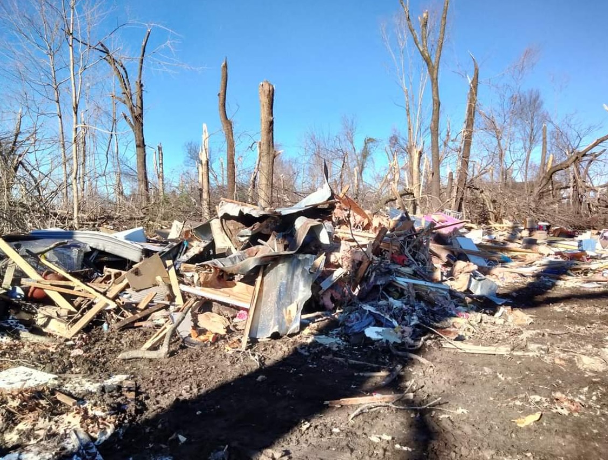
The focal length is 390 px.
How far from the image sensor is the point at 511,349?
4.28m

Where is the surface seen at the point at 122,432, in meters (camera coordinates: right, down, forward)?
(-1.23, 1.38, 2.66)

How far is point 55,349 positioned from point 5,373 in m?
0.67

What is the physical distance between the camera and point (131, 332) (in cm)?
455

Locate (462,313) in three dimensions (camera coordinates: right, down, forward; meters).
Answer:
(2.16, 1.15, 5.38)

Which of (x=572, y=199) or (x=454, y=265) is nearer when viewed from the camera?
(x=454, y=265)

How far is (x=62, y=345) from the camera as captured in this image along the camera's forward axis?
415cm

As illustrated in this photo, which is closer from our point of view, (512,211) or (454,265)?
(454,265)

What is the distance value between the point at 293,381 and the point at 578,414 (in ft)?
7.49

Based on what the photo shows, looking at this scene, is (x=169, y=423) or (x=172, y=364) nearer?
(x=169, y=423)

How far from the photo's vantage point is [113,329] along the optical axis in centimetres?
455

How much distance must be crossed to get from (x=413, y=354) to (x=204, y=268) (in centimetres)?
312

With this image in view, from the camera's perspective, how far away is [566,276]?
28.0 feet

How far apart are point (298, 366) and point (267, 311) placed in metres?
0.89

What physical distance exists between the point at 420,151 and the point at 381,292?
45.0 feet

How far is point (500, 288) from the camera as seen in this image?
24.7ft

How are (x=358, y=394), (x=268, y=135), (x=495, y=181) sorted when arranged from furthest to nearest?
(x=495, y=181)
(x=268, y=135)
(x=358, y=394)

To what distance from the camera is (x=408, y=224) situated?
7.56m

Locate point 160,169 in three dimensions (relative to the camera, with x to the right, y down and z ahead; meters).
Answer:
(-5.58, -2.35, 15.30)

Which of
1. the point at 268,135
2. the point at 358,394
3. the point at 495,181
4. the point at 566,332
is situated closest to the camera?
the point at 358,394

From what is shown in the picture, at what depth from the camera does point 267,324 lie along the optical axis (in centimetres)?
452

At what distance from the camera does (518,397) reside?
3287mm

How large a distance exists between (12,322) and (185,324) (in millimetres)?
1933
